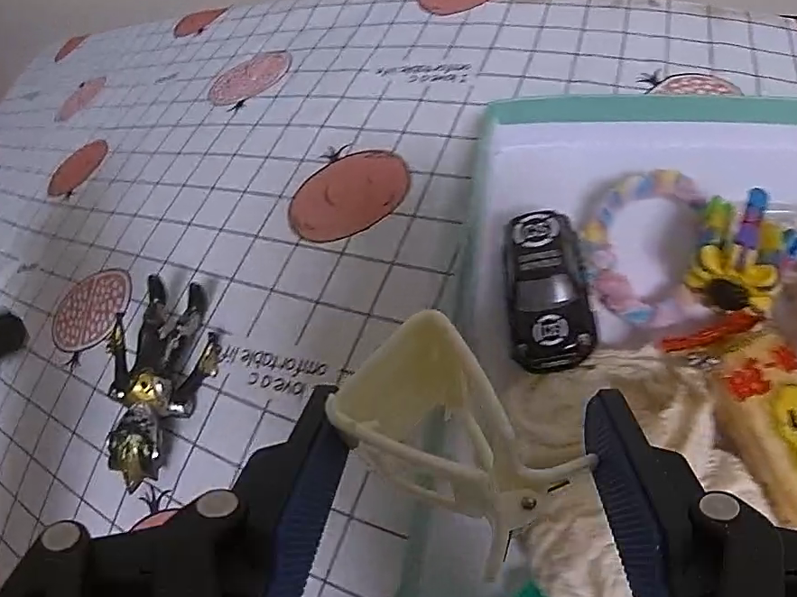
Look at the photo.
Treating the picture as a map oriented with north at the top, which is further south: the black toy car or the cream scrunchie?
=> the cream scrunchie
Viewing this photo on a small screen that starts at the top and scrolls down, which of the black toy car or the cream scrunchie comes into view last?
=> the cream scrunchie
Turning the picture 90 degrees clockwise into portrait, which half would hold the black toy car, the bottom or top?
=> bottom
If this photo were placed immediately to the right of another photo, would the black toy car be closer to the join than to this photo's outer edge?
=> no
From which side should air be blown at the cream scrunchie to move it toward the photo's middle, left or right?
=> right
